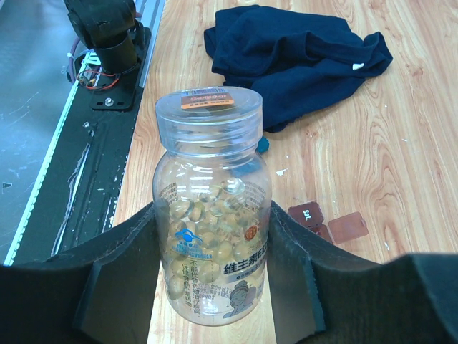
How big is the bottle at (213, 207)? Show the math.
Physical size ≈ 9.9 cm
Opposite edges: (206, 88), (220, 324)
Apparent size = √((220 - 206)² + (324 - 88)²) = 236 px
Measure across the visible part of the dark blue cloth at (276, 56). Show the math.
Physical size ≈ 21.8 cm
Opposite edges: (225, 82), (346, 23)
Apparent size = √((346 - 225)² + (82 - 23)²) = 135 px
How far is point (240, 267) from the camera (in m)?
0.11
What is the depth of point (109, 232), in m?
0.10
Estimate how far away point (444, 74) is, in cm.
45.8
